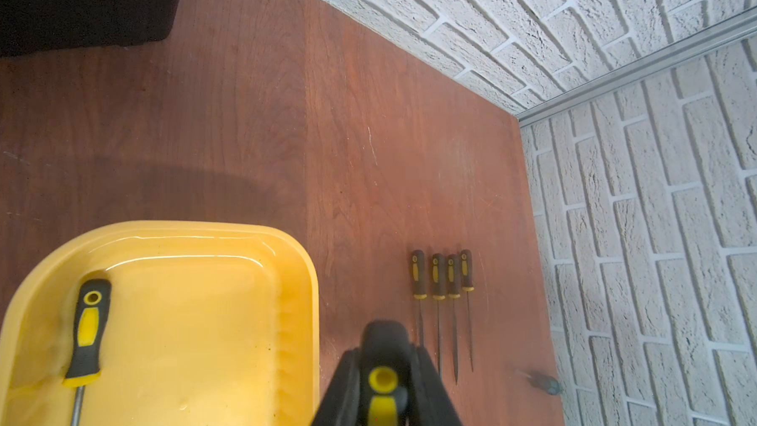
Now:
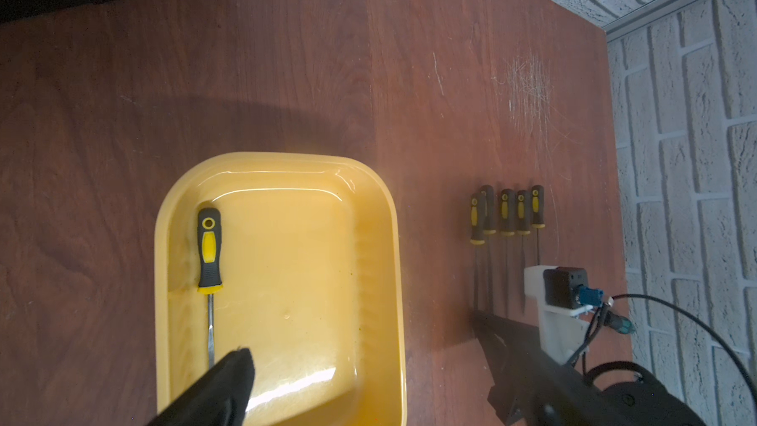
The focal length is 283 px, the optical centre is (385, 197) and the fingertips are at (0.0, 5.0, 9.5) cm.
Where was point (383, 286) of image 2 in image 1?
[301, 363]
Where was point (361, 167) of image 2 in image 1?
[282, 236]
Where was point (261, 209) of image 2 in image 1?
[166, 279]
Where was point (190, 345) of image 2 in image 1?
out of view
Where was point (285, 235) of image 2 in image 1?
[193, 308]
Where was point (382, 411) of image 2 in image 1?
out of view
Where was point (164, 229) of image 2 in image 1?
[20, 310]
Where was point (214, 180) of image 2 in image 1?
[111, 247]
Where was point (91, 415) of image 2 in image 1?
out of view
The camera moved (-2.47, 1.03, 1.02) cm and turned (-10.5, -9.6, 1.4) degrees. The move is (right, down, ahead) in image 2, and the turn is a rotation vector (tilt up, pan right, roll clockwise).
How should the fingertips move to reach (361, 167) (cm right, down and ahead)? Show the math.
Same point in image 1: (282, 236)
Lens distortion: small
Without the rotation = (282, 236) rotated by (10.5, 9.6, -1.4) degrees = (334, 185)
Disparity in x = 334 − 361 = -27 px
Pixels from centre = 334 − 385 = -51 px
Depth = (focal length × move right − pixels from centre × move ahead) ÷ disparity = (283 × (-2.47) − (-51) × 1.02) ÷ (-27) = (-699.01 − (-52.02)) ÷ (-27) = -646.99 ÷ (-27) = 24.0 cm
Right of the camera ≈ -2.1 cm
Down from the camera ≈ -2.4 cm
Offset = (right, down, depth) − fingertips = (-2.1, -2.4, 24.0) − (0.0, 5.0, 9.5) = (-2.1, -7.4, 14.5) cm
If I closed now, would that point be between the fingertips? no
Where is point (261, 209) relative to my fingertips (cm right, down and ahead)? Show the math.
Same point in image 1: (166, 279)
Lens distortion: small, but non-square pixels can throw off triangulation
Depth ≈ 25.1 cm
Right of the camera = (x − centre x) × depth ÷ focal length = (261 − 385) × 25.1 ÷ 283 = -11.0 cm
Down from the camera = (y − centre y) × depth ÷ focal length = (209 − 197) × 25.1 ÷ 283 = 1.1 cm
Offset = (right, down, depth) − fingertips = (-11.0, 1.1, 25.1) − (0.0, 5.0, 9.5) = (-11.0, -3.9, 15.6) cm
If I closed now, would that point be between the fingertips? no
